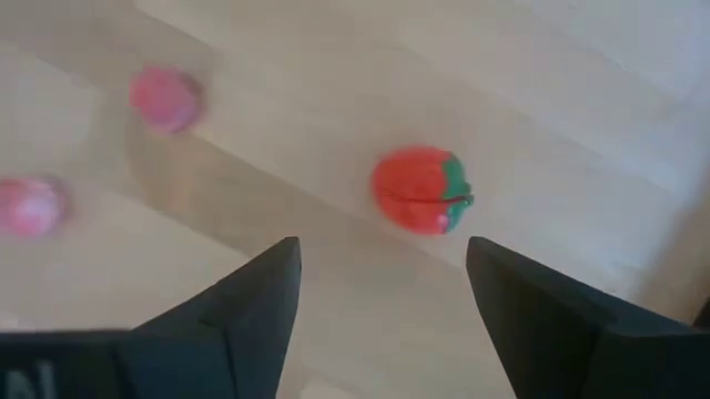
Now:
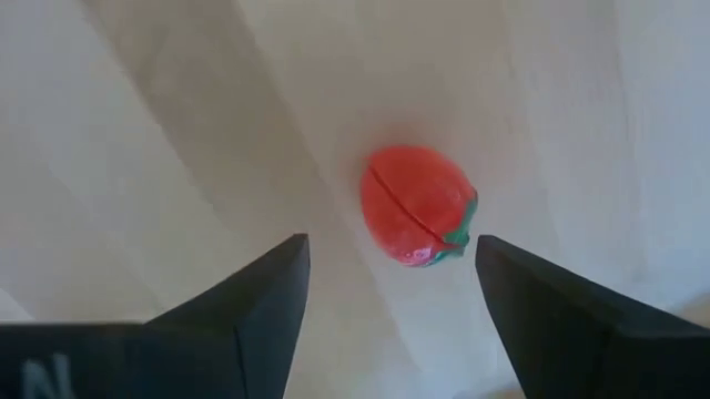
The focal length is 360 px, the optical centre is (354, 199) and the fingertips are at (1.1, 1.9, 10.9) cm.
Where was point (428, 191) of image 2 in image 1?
[417, 176]
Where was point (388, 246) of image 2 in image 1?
[418, 230]
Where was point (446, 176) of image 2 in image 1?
[422, 158]
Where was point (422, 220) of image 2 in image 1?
[422, 197]
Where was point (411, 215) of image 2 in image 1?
[415, 198]
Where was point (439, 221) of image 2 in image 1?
[435, 189]
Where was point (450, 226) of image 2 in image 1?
[444, 187]
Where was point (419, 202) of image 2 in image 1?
[415, 186]
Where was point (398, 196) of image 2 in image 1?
[402, 194]
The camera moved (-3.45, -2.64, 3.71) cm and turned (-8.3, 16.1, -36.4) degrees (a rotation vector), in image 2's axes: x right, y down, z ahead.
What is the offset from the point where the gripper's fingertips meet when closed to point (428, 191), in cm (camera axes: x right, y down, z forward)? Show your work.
Same point in image 1: (417, 176)
Lens distortion: small
Corrected for the turn = (417, 176) rotated by (8.3, -16.1, 36.4) degrees = (339, 138)
Disparity in x = 339 - 428 = -89 px
Pixels from centre = 339 - 354 = -15 px
Depth = (focal length · move right - pixels from centre · move ahead) / disparity = (360 · (-3.45) - (-15) · 3.71) / (-89) = (-1242 - (-55.65)) / (-89) = -1186.35 / (-89) = 13.3 cm
Right of the camera = (x - centre x) · depth / focal length = (428 - 354) · 13.3 / 360 = 2.7 cm
Down from the camera = (y - centre y) · depth / focal length = (191 - 199) · 13.3 / 360 = -0.3 cm
From the fingertips = (right, down, depth) - fingertips = (2.7, -0.3, 13.3) - (1.1, 1.9, 10.9) = (1.6, -2.2, 2.4) cm
Between the fingers? no
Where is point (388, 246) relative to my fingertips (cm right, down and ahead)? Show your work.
Same point in image 1: (418, 230)
Lens distortion: small
Corrected for the turn = (418, 230) rotated by (8.3, -16.1, 36.4) degrees = (308, 181)
Disparity in x = 308 - 388 = -80 px
Pixels from centre = 308 - 354 = -46 px
Depth = (focal length · move right - pixels from centre · move ahead) / disparity = (360 · (-3.45) - (-46) · 3.71) / (-80) = (-1242 - (-170.66)) / (-80) = -1071.34 / (-80) = 13.4 cm
Right of the camera = (x - centre x) · depth / focal length = (388 - 354) · 13.4 / 360 = 1.3 cm
Down from the camera = (y - centre y) · depth / focal length = (246 - 199) · 13.4 / 360 = 1.7 cm
From the fingertips = (right, down, depth) - fingertips = (1.3, 1.7, 13.4) - (1.1, 1.9, 10.9) = (0.2, -0.2, 2.5) cm
Between the fingers? no
